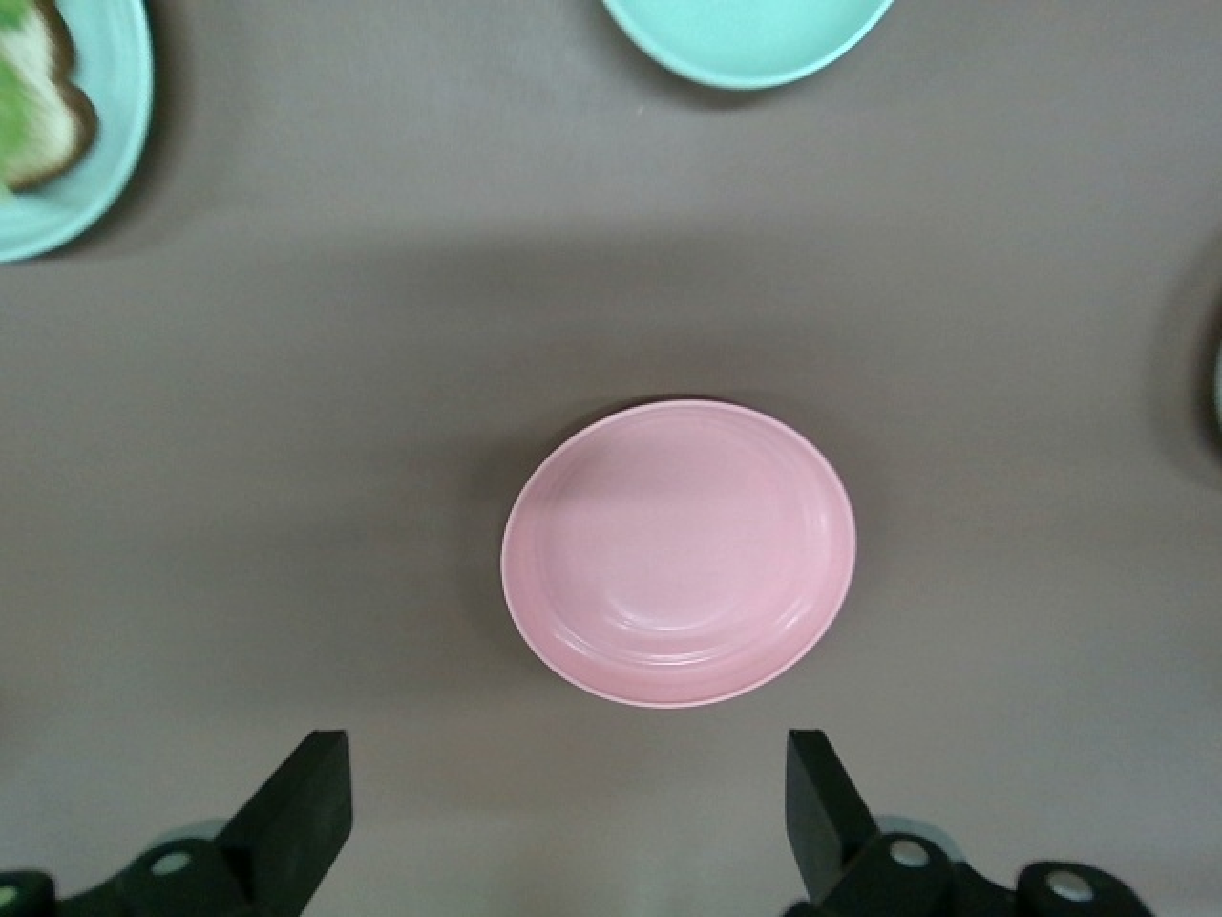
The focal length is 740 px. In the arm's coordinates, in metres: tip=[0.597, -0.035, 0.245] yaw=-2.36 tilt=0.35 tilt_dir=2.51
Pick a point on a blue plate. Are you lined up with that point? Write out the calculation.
Blue plate: pixel (44, 218)
Where the gripper would land: (566, 383)
Offset right in the image ≈ -0.232 m
Offset up in the image ≈ 0.091 m
Image right, in the arm's axes = (cos(yaw), sin(yaw)) = (cos(-2.36), sin(-2.36)) = (-0.710, -0.704)
Image up, in the arm's axes = (-sin(yaw), cos(yaw)) = (0.704, -0.710)
Move = offset right · image right + offset up · image up = -0.232 · (-0.710, -0.704) + 0.091 · (0.704, -0.710) = (0.229, 0.099) m
New position = tip + move = (0.597, -0.035) + (0.229, 0.099) = (0.826, 0.064) m
Length of the move = √(0.229² + 0.099²) = 0.249 m
Lined up (within 0.02 m)? 0.249 ≥ 0.02, so no
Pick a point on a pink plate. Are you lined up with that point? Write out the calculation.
Pink plate: pixel (680, 543)
Where the gripper would land: (566, 383)
Offset right in the image ≈ 0.062 m
Offset up in the image ≈ -0.099 m
Image right, in the arm's axes = (cos(yaw), sin(yaw)) = (cos(-2.36), sin(-2.36)) = (-0.710, -0.704)
Image up, in the arm's axes = (-sin(yaw), cos(yaw)) = (0.704, -0.710)
Move = offset right · image right + offset up · image up = 0.062 · (-0.710, -0.704) + (-0.099) · (0.704, -0.710) = (-0.114, 0.027) m
New position = tip + move = (0.597, -0.035) + (-0.114, 0.027) = (0.483, -0.008) m
Length of the move = √((-0.114)² + 0.027²) = 0.117 m
Lined up (within 0.02 m)? 0.117 ≥ 0.02, so no
